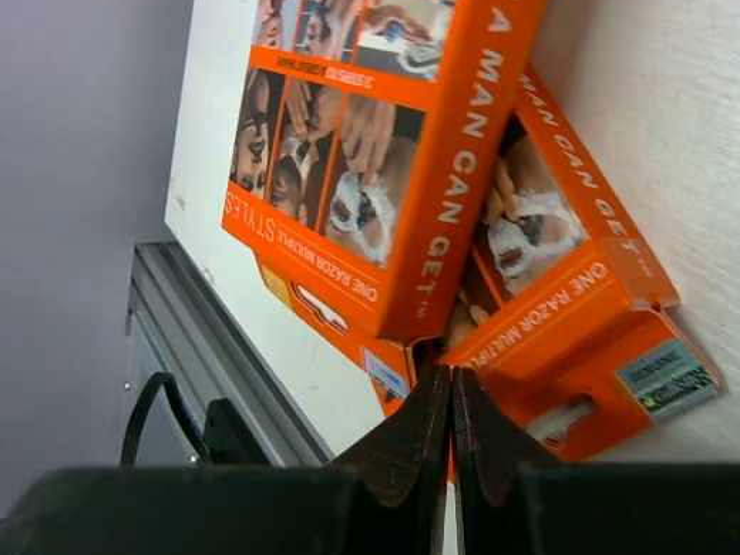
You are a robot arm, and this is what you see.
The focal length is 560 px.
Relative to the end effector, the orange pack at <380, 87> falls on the left.
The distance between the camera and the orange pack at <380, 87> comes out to 14 centimeters.
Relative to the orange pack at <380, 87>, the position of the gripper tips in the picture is lower.
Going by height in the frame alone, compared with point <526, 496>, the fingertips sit higher.
